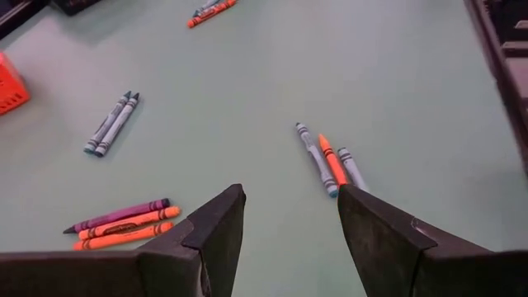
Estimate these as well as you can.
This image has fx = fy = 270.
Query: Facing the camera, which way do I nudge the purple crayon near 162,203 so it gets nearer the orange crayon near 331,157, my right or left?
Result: Left.
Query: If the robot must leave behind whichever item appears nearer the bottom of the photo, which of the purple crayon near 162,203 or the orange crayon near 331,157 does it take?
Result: The orange crayon.
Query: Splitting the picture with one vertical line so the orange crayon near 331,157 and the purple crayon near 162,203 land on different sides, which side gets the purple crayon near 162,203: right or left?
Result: Left.
